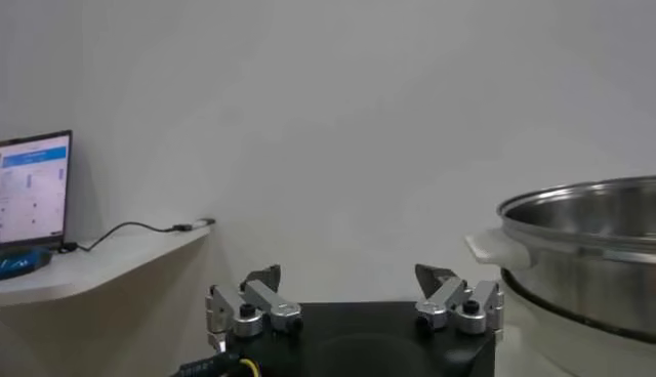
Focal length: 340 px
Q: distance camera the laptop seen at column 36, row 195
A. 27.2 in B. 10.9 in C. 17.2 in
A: A.
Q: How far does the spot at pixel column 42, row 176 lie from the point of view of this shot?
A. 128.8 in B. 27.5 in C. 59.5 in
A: B.
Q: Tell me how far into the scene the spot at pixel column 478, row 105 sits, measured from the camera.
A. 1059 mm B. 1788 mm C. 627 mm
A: C.
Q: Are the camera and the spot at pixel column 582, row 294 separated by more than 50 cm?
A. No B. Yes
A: A.
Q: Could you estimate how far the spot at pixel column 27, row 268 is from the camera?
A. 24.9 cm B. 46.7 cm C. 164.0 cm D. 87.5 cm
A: B.
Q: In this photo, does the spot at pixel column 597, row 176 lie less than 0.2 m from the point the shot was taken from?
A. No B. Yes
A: A.
